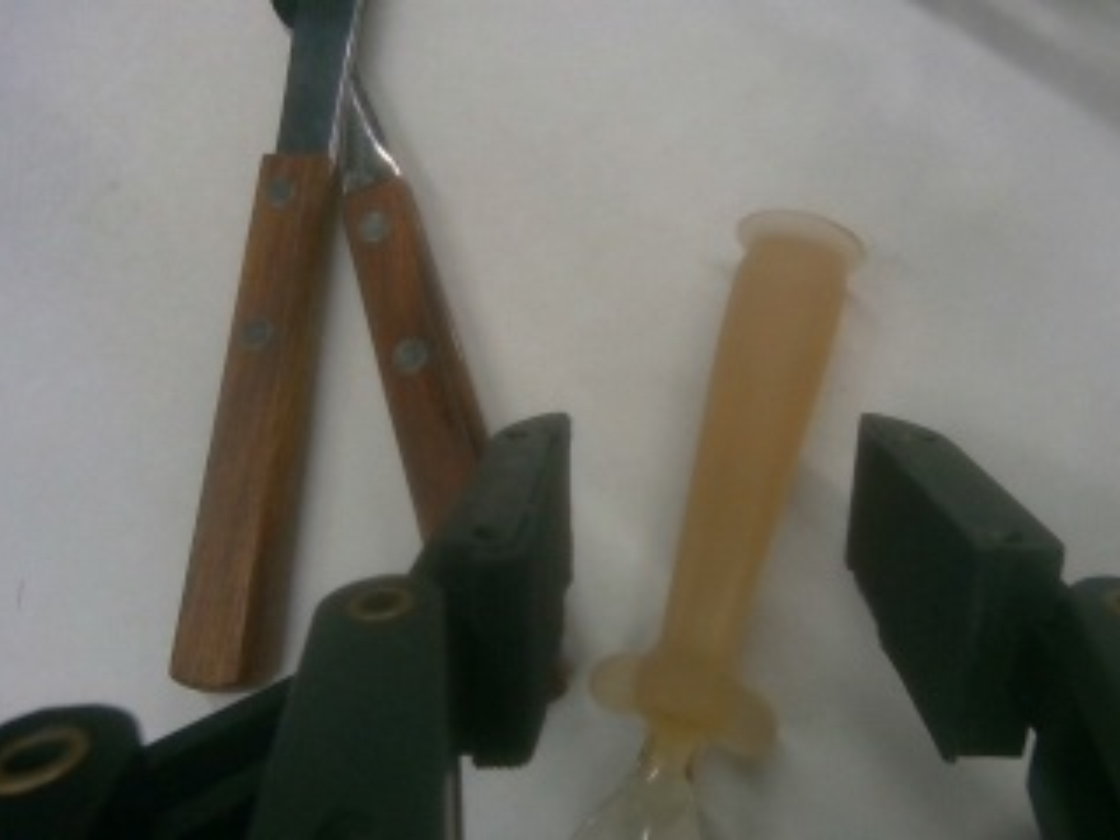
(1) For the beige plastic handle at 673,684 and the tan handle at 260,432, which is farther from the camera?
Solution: tan handle
